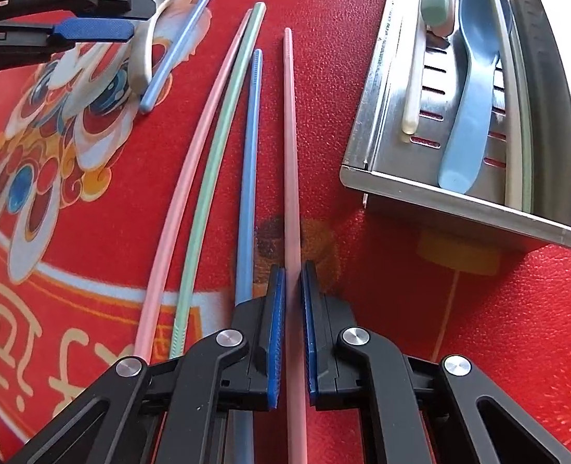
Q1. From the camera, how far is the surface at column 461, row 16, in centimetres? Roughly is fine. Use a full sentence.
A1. From where the picture was taken, the surface at column 461, row 16 is about 13 cm away.

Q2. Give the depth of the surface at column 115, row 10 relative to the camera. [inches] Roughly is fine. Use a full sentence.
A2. The depth of the surface at column 115, row 10 is 5 in.

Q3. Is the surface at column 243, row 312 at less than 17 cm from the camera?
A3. yes

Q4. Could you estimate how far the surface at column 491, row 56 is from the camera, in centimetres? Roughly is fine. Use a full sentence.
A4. In this image, the depth of the surface at column 491, row 56 is roughly 12 cm.

